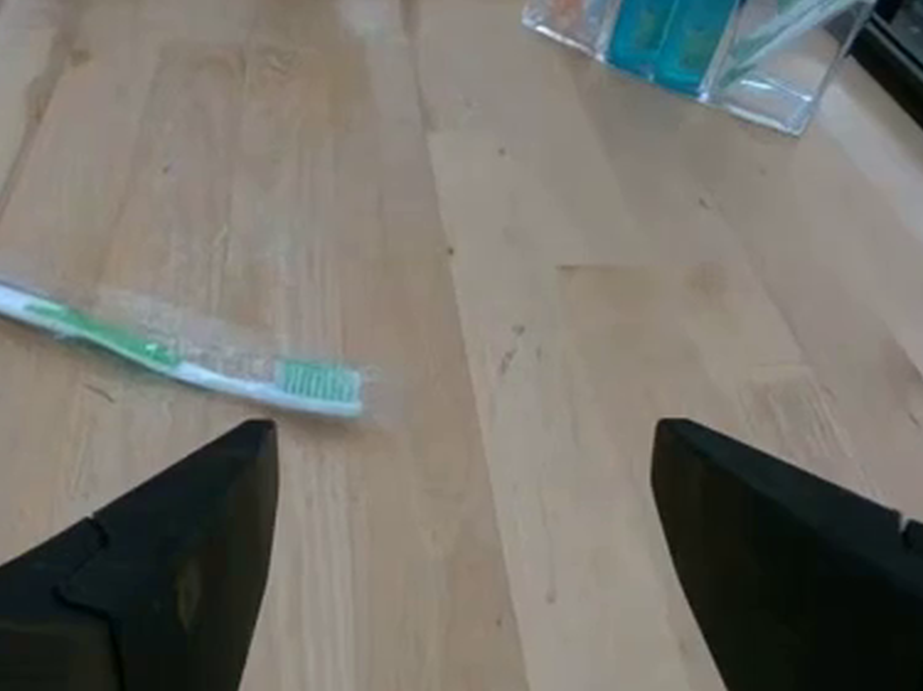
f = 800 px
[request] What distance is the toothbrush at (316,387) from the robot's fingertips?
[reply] 17.0 cm
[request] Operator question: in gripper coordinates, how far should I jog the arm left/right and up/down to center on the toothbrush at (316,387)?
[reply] left by 3.6 cm, down by 6.5 cm
